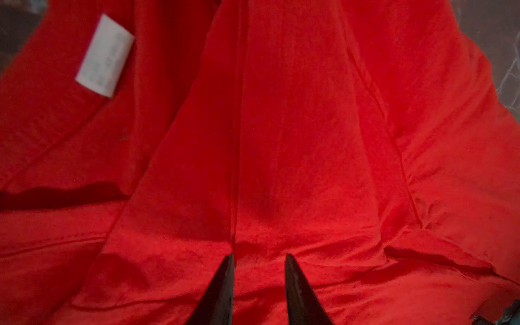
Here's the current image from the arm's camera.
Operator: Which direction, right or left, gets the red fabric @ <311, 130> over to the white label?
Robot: left
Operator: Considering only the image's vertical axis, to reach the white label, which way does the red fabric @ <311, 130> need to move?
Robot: up
